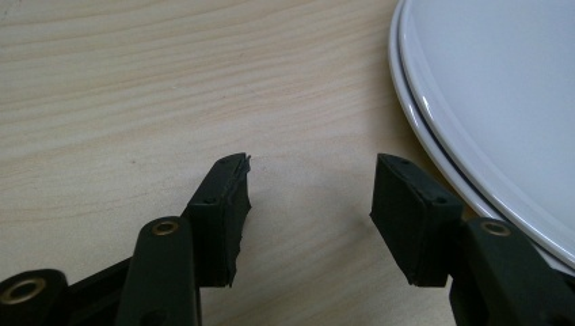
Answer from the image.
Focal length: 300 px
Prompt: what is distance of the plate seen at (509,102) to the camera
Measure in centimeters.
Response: 14

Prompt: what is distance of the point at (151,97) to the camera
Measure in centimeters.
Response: 13

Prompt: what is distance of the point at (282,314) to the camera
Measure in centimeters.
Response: 10

